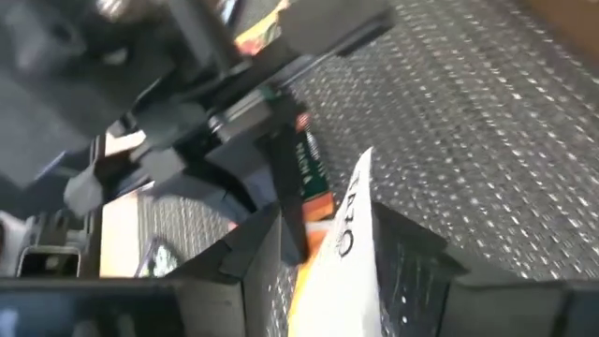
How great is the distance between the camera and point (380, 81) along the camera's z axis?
16.6 cm

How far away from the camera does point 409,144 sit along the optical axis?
14.7 cm

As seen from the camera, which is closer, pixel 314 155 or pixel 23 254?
pixel 314 155

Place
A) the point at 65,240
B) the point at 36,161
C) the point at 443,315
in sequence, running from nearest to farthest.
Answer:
the point at 443,315 → the point at 36,161 → the point at 65,240

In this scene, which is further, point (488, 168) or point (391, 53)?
point (391, 53)

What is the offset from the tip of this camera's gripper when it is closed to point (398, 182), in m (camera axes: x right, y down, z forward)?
(0.037, -0.012, 0.036)

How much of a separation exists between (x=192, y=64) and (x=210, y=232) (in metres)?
0.128

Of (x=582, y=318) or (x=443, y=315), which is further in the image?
(x=443, y=315)

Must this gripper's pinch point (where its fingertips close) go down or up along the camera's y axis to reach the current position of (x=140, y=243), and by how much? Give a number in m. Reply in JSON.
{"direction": "down", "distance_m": 0.046}

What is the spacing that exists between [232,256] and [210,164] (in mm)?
82

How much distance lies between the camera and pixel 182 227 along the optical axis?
232 millimetres

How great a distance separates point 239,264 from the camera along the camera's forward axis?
6.3cm

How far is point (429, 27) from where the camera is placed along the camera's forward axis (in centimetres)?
15.9

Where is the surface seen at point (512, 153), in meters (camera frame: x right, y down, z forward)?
(0.086, -0.006, 0.121)

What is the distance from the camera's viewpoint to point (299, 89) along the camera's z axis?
201mm

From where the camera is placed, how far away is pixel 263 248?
7.2cm

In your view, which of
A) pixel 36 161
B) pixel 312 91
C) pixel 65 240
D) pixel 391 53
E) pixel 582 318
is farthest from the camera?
pixel 65 240

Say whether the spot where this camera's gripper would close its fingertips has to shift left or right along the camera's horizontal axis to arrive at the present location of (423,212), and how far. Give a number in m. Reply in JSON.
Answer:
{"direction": "right", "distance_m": 0.044}

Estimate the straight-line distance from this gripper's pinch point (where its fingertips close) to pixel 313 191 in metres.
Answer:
0.061

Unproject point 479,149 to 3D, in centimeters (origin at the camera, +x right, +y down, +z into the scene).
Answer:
(7.7, -0.8, 12.9)

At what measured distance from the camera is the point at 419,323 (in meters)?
0.075

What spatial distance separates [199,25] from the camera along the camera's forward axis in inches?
4.56

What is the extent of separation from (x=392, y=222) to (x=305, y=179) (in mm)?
90

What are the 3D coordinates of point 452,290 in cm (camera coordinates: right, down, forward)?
(3.1, 2.5, 6.2)

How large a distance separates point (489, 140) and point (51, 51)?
0.154m

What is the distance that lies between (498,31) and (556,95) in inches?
1.60

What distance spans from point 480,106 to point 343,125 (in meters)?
0.068
